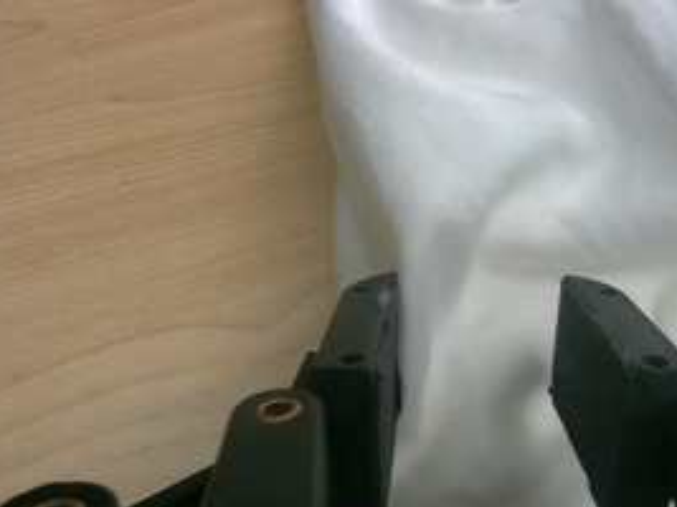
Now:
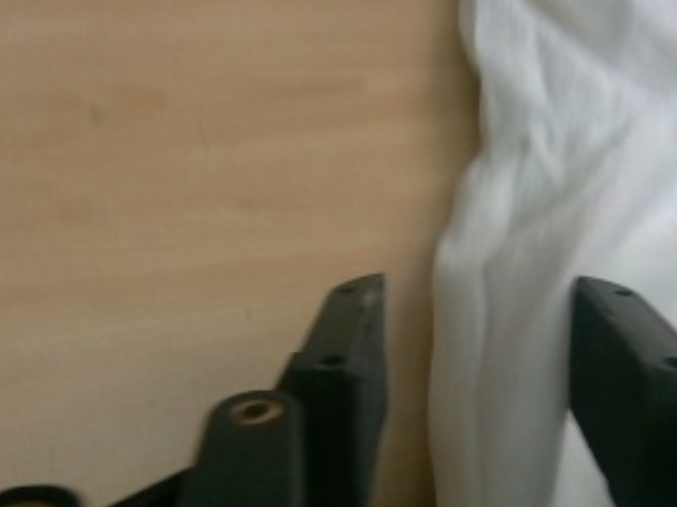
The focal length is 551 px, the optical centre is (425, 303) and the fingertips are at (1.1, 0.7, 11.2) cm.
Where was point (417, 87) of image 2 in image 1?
out of view
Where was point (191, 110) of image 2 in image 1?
[68, 33]
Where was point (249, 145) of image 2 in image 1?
[121, 54]
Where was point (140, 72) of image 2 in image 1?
[20, 9]
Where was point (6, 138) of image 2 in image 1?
out of view
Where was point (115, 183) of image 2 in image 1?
[4, 99]
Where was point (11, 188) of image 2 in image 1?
out of view
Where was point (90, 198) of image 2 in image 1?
out of view
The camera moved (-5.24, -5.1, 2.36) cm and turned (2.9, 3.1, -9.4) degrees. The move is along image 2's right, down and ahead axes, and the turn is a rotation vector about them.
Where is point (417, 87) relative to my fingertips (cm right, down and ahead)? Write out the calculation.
Same point in image 1: out of view, so can't triangulate
Depth by eye ≈ 21.6 cm
Right of the camera = (x - centre x) · depth / focal length = (417 - 425) · 21.6 / 551 = -0.3 cm
Down from the camera = (y - centre y) · depth / focal length = (87 - 303) · 21.6 / 551 = -8.5 cm
Offset = (right, down, depth) - fingertips = (-0.3, -8.5, 21.6) - (1.1, 0.7, 11.2) = (-1.4, -9.2, 10.4) cm
Is that point where the fingertips would close? no
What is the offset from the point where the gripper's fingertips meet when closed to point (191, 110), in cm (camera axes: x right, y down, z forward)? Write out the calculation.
Same point in image 1: (68, 33)
Lens distortion: small
Without the rotation = (68, 33) rotated by (-2.9, -3.1, 9.4) degrees = (82, 1)
Shift in x = 82 - 191 = -109 px
Pixels from centre = 82 - 425 = -343 px
Depth = (focal length · move right - pixels from centre · move ahead) / shift = (551 · (-5.24) - (-343) · 2.36) / (-109) = (-2887.24 - (-809.48)) / (-109) = -2077.76 / (-109) = 19.1 cm
Right of the camera = (x - centre x) · depth / focal length = (191 - 425) · 19.1 / 551 = -8.1 cm
Down from the camera = (y - centre y) · depth / focal length = (110 - 303) · 19.1 / 551 = -6.7 cm
Offset = (right, down, depth) - fingertips = (-8.1, -6.7, 19.1) - (1.1, 0.7, 11.2) = (-9.2, -7.4, 7.9) cm
Is that point where the fingertips would close? no
